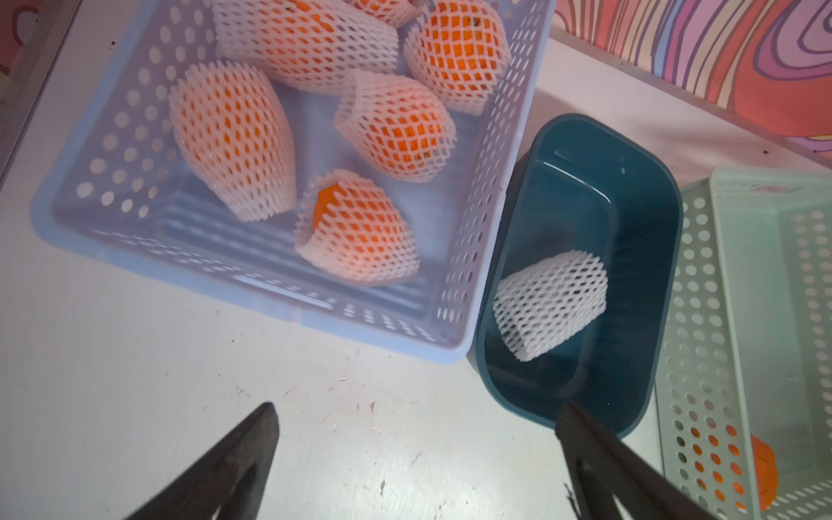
**Question:** which direction in depth does the lavender perforated basket at 271,311 travel to get to the teal tub at 666,252: farther from the camera or closer to it? Format: JSON
**Answer:** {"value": "farther"}

**Question:** From the camera's perspective, does the hand sit right or left of the teal tub at 666,252? Format: JSON
**Answer:** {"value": "left"}

**Question:** In the wrist camera image, does the lavender perforated basket at 271,311 need to be moved right or left to be at the teal tub at 666,252? Format: JSON
**Answer:** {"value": "right"}

